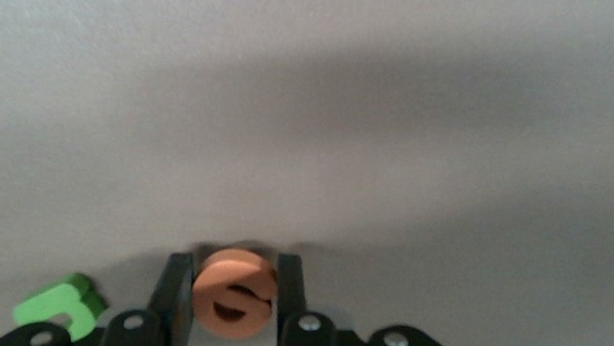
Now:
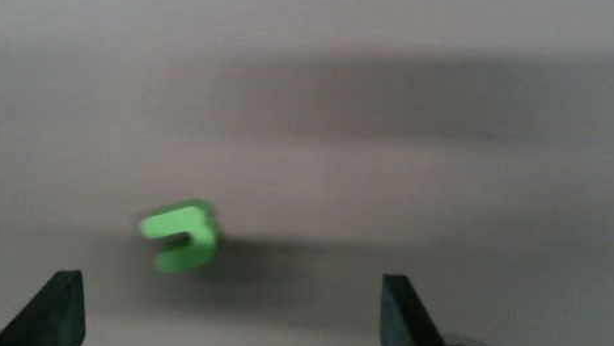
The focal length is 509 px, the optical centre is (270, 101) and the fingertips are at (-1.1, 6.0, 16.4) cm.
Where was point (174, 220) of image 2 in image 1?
[46, 303]
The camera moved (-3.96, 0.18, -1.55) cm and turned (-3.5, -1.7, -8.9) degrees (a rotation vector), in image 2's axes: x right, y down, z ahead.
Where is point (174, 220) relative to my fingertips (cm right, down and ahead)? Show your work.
Match in image 1: (46, 303)
Lens distortion: small
Without the rotation = (46, 303) rotated by (3.5, 1.7, 8.9) degrees = (43, 231)
Disparity in x = 43 - 174 = -131 px
Pixels from centre = 43 - 270 = -227 px
Depth = (focal length * move right - pixels from centre * move ahead) / disparity = (509 * (-3.96) - (-227) * (-1.55)) / (-131) = (-2015.64 - 351.85) / (-131) = -2367.49 / (-131) = 18.1 cm
Right of the camera = (x - centre x) * depth / focal length = (174 - 270) * 18.1 / 509 = -3.4 cm
Down from the camera = (y - centre y) * depth / focal length = (220 - 101) * 18.1 / 509 = 4.2 cm
From the fingertips = (right, down, depth) - fingertips = (-3.4, 4.2, 18.1) - (-1.1, 6.0, 16.4) = (-2.3, -1.8, 1.7) cm
Between the fingers? no
